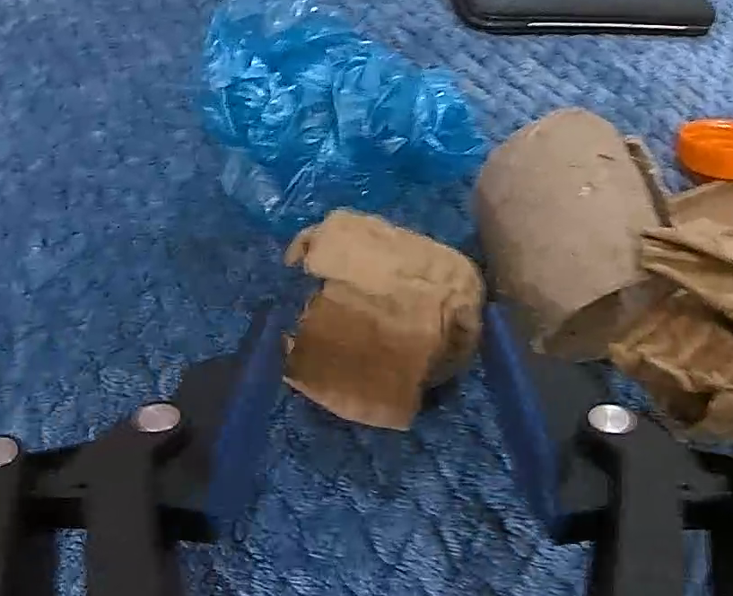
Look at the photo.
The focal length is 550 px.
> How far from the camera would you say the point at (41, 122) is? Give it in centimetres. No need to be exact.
Close to 19 cm.
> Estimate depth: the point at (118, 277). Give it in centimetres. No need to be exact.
I'd estimate 15 cm.
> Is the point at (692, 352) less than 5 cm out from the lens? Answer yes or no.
No
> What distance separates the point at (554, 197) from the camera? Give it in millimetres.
The depth is 126 mm.
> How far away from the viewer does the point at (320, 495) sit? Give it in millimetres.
It's roughly 123 mm from the lens.
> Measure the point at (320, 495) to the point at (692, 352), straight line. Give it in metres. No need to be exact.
approx 0.09 m
